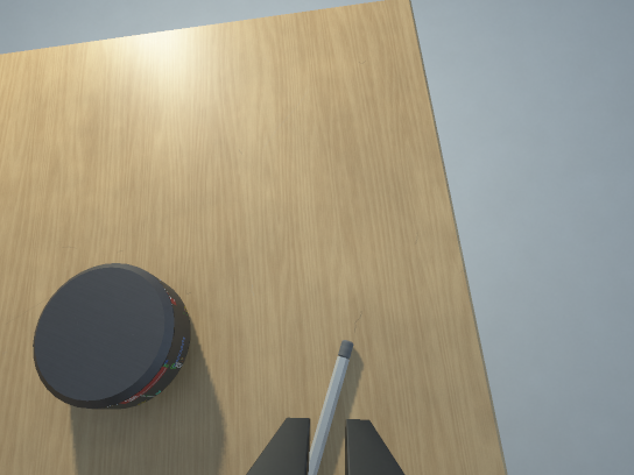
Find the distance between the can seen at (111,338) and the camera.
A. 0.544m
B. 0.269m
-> B.
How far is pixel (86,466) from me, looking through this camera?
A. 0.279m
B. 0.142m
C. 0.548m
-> A.
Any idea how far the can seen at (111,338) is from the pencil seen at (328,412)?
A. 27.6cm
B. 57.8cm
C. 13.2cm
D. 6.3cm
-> C.
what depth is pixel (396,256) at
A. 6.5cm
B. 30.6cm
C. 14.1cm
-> B.
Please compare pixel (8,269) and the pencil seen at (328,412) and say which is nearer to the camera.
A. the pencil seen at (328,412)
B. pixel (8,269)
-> A.
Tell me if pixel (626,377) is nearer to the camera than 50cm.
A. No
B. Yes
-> A.
